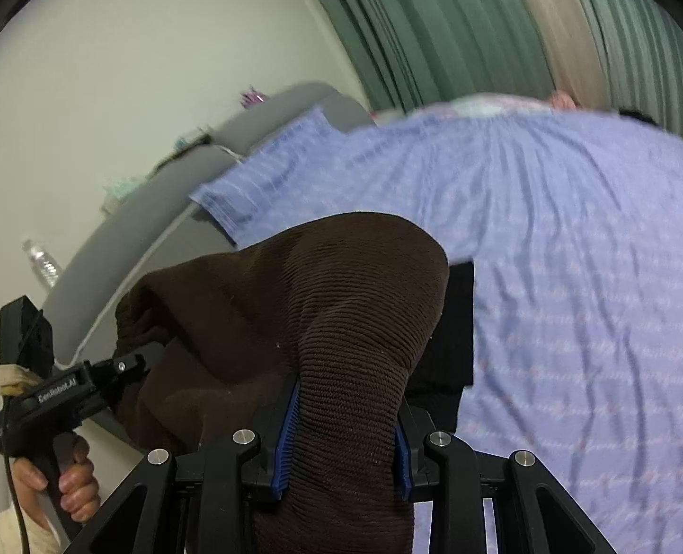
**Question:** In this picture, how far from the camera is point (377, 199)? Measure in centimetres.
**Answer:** Roughly 71.4 centimetres.

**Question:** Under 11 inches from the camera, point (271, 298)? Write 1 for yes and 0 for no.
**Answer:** 1

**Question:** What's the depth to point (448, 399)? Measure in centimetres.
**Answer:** Roughly 30.3 centimetres.

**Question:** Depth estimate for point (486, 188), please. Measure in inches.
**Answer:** Roughly 26.3 inches.

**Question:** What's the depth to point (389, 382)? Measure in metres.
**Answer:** Roughly 0.091 metres.

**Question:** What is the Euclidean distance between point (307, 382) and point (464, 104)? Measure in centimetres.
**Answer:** Roughly 186.1 centimetres.

